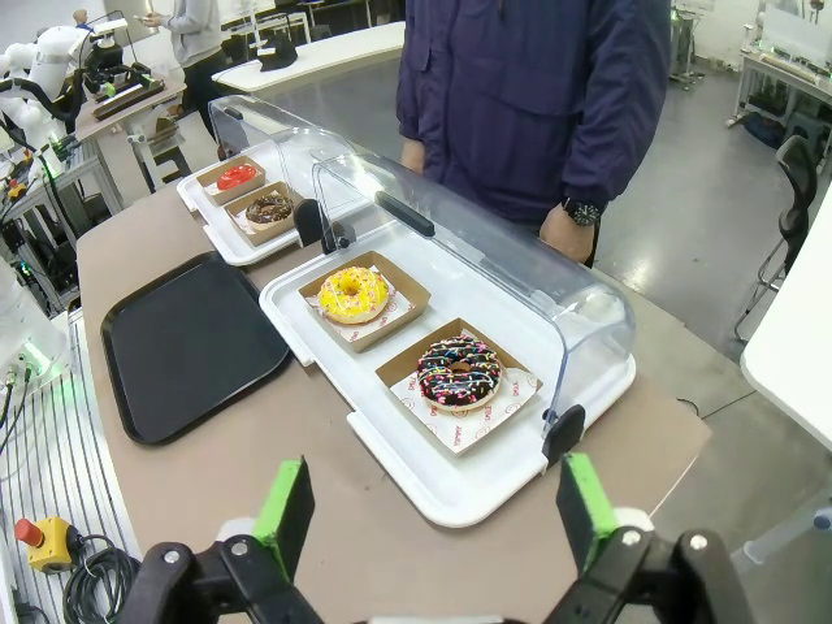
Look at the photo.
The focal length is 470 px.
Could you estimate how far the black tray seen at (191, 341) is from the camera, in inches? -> Close to 25.3 in.
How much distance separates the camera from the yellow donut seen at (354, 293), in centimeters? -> It's 63.5 cm away.
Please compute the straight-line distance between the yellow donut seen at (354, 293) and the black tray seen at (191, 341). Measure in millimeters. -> Roughly 258 mm in a straight line.
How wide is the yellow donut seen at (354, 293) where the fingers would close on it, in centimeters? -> Close to 9.3 cm.
